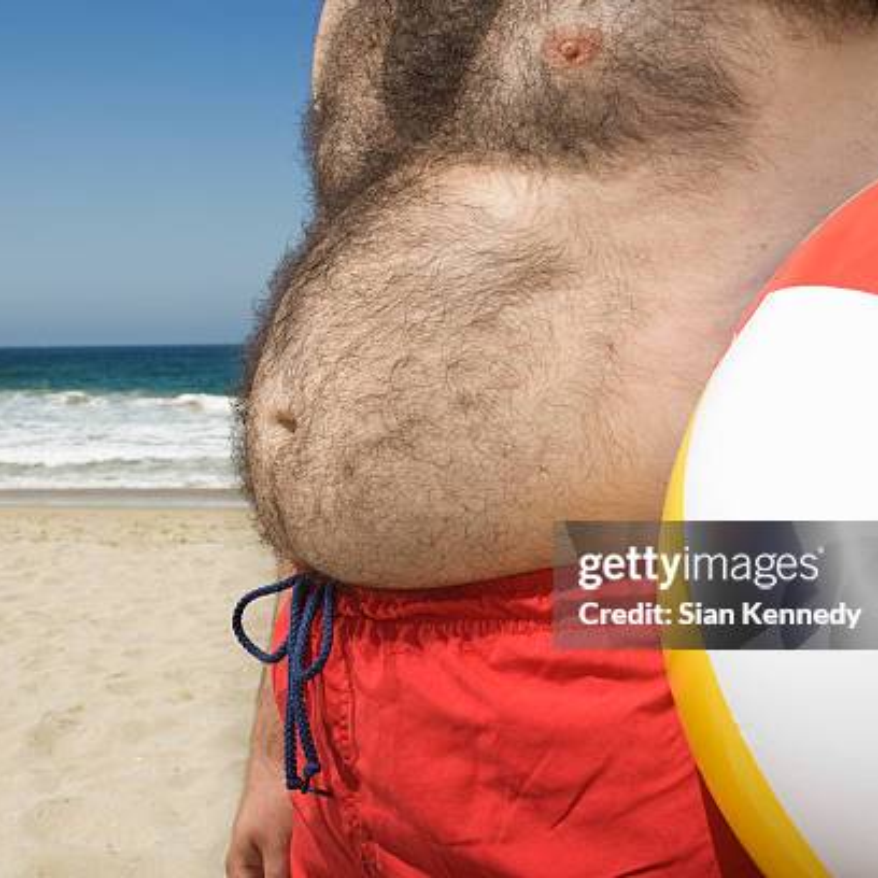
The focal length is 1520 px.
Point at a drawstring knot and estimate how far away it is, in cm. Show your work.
Position in the image: (298, 663)
Endpoints: (293, 575), (300, 790)
Apparent size = sqrt((300 - 293)^2 + (790 - 575)^2) = 215 px
Real size: about 14.5 cm
Distance from the camera = focal length * real size / apparent size = 1520 * 14.5 / 215 = 102.5 cm
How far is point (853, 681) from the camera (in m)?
0.71
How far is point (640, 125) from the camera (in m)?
0.96
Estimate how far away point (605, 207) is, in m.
0.95
